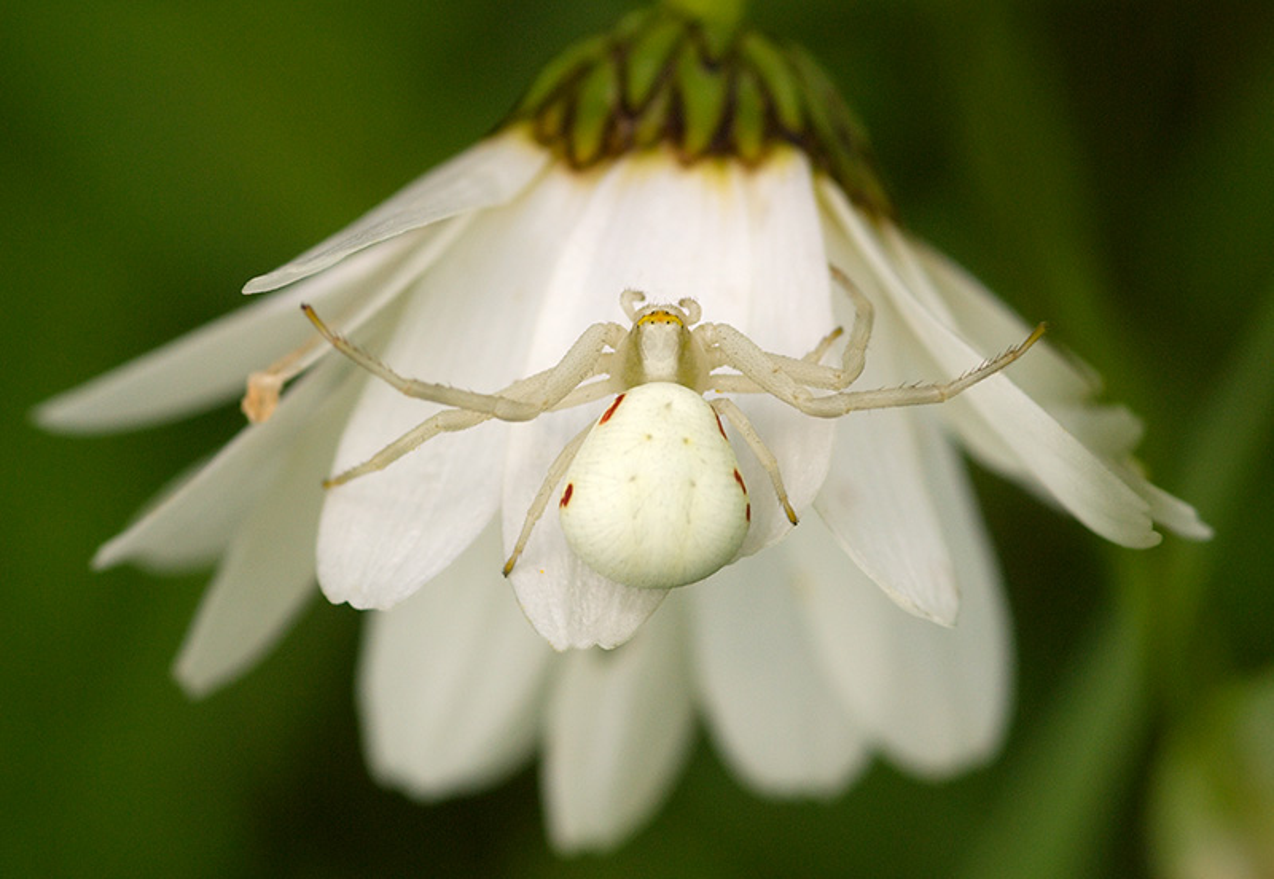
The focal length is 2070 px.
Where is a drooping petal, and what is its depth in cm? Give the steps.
Position in the image: (453, 352)
Edges: (360, 607), (548, 177)
Size in the image = √((548 - 360)² + (607 - 177)²) = 469 px
Real size ≈ 1.5 cm
Depth = focal length × real size / size in the image = 2070 × 1.5 / 469 = 6.6 cm
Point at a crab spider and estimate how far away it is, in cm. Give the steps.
Position in the image: (658, 432)
Edges: (327, 483), (1034, 343)
Size in the image = √((1034 - 327)² + (483 - 343)²) = 721 px
Real size ≈ 2.2 cm
Depth = focal length × real size / size in the image = 2070 × 2.2 / 721 = 6.3 cm
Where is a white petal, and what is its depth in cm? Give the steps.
Position in the image: (671, 260)
Edges: (556, 642), (742, 169)
Size in the image = √((742 - 556)² + (642 - 169)²) = 508 px
Real size ≈ 1.6 cm
Depth = focal length × real size / size in the image = 2070 × 1.6 / 508 = 6.5 cm
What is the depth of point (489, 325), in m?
0.067
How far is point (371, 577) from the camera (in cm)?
6.4
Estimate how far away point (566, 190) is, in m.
0.068
